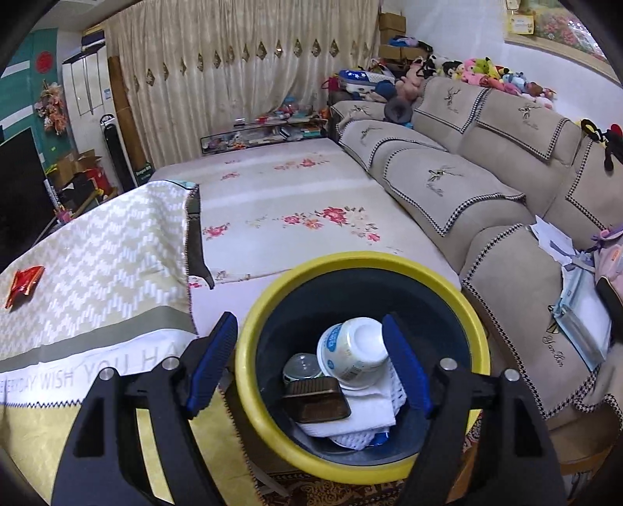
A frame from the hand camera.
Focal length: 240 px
Calculate the distance from the surface at [163, 267] to the surface at [256, 173]. In metres, please. Use a full sentence. The straight-line distance between the surface at [163, 267] and the surface at [256, 173] is 1.54 meters.
Calculate the distance from the surface at [307, 277] to the surface at [256, 174]. In metres, please. Use a full sentence. The straight-line distance between the surface at [307, 277] and the surface at [256, 174] is 1.51 meters.
Calculate the distance from the surface at [178, 116] to the surface at [273, 118]. In metres, please. Use a full sentence. The straight-line distance between the surface at [178, 116] and the surface at [273, 118] is 1.07 meters.
What's the distance from my viewpoint to the surface at [163, 267] (metres)? Use a full sentence. The camera sees the surface at [163, 267] at a depth of 0.20 meters.
Say which is more distant from the camera: the surface at [307, 277] or the surface at [178, 116]. Use a full sentence. Of the surface at [307, 277] and the surface at [178, 116], the one with the larger depth is the surface at [178, 116].
